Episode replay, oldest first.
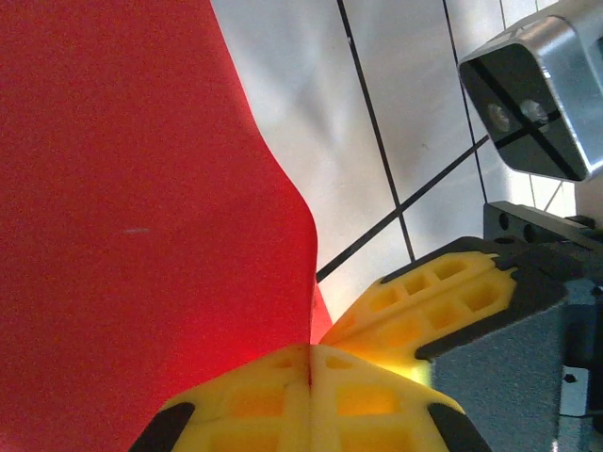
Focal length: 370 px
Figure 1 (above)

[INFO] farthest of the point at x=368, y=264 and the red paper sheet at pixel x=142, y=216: the point at x=368, y=264
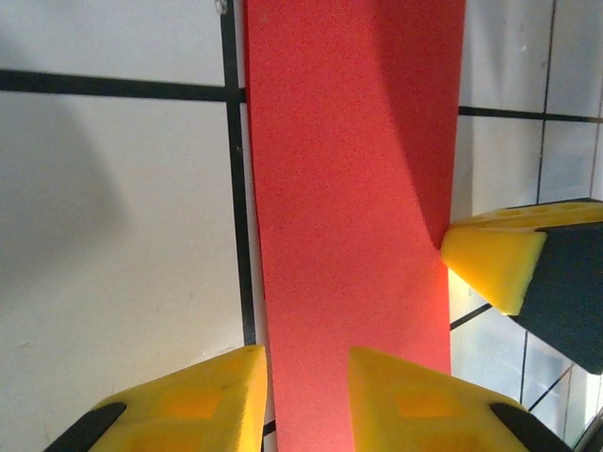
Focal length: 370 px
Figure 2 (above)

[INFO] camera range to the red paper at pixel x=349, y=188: 0.124 meters
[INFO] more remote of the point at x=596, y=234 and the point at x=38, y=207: the point at x=596, y=234
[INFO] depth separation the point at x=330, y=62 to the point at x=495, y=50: 0.058 meters
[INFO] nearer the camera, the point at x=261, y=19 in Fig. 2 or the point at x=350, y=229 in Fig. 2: the point at x=261, y=19 in Fig. 2
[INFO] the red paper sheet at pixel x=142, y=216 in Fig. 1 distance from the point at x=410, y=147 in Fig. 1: 0.136 meters
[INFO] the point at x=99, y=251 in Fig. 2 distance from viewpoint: 0.081 meters
